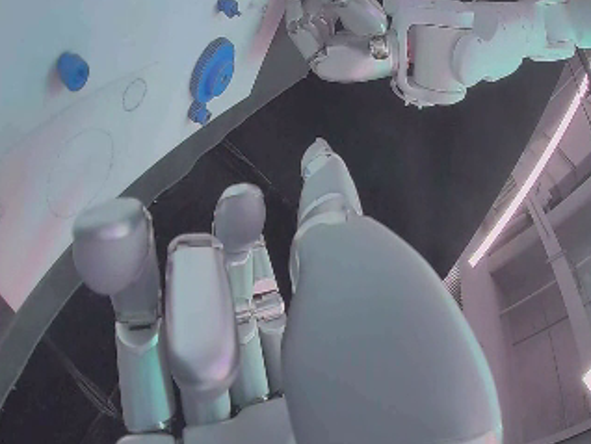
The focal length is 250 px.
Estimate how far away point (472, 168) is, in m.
0.913
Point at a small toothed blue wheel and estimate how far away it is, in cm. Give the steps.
Pixel: (214, 69)
Edge pixels: (199, 100), (229, 40)
Apparent size = sqrt((229 - 199)^2 + (100 - 40)^2) = 67 px
True size ≈ 5.9 cm
Distance = focal length * true size / apparent size = 250 * 5.9 / 67 = 22.0 cm
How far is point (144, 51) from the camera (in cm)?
13.5
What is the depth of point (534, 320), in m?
1.974
